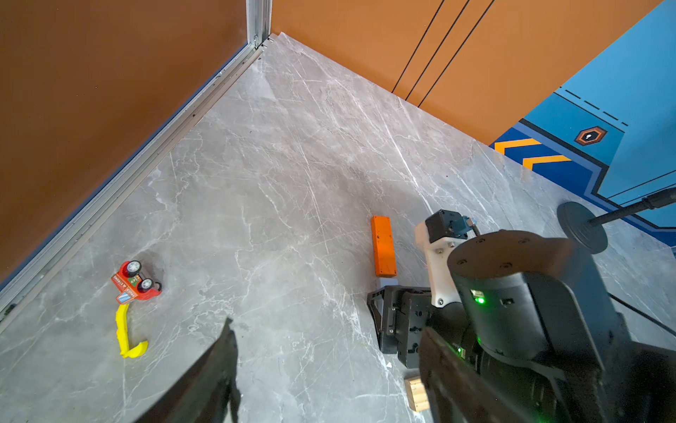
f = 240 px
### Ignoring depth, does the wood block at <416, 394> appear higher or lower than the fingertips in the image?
Lower.

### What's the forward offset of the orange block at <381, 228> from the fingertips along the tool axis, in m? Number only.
0.260

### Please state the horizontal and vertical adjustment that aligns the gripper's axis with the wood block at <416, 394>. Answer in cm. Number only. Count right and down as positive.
(10.6, 23.3)

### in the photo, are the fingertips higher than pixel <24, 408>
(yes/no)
Yes.

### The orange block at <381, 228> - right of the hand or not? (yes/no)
Yes.

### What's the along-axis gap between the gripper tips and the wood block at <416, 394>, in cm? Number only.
10.0

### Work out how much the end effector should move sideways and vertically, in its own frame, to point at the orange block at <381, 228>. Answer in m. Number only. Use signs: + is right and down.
(0.081, 0.108)

